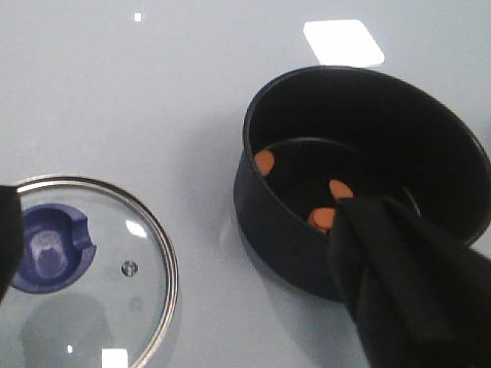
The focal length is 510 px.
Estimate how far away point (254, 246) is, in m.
0.38
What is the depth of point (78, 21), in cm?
56.7
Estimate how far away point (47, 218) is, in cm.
33.1
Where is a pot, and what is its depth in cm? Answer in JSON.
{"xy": [286, 234], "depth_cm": 32.8}
